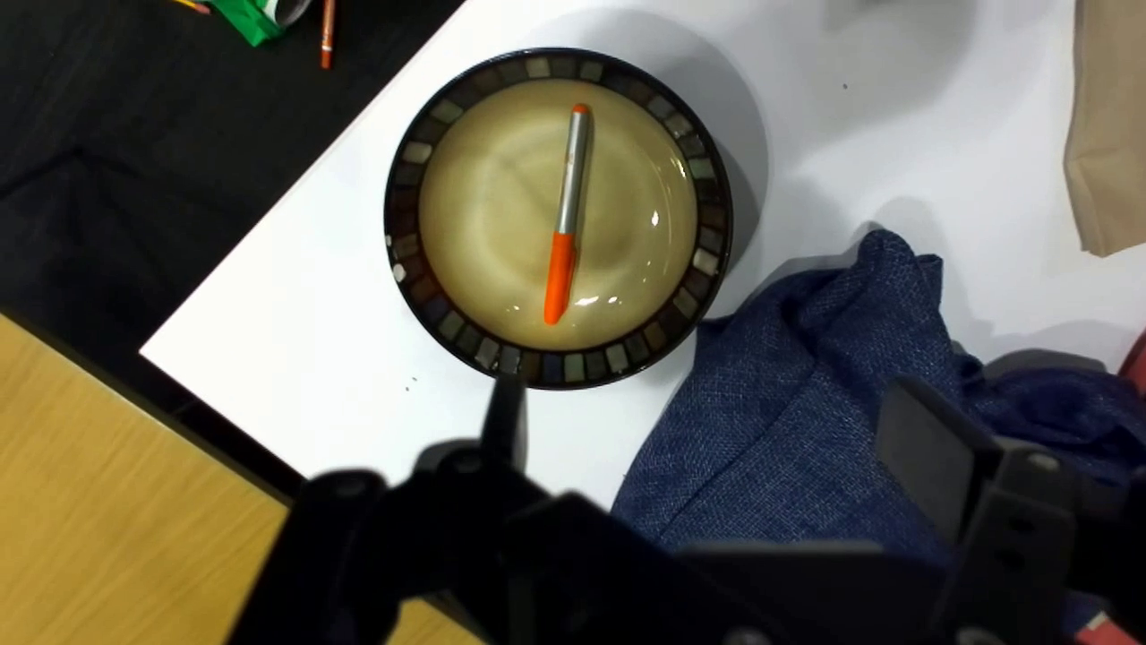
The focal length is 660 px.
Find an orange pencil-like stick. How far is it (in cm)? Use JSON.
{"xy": [562, 253], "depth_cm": 42.1}
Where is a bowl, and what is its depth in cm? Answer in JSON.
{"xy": [479, 159], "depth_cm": 40.0}
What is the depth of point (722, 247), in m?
0.379
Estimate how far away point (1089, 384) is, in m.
0.432
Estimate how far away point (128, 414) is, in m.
0.471
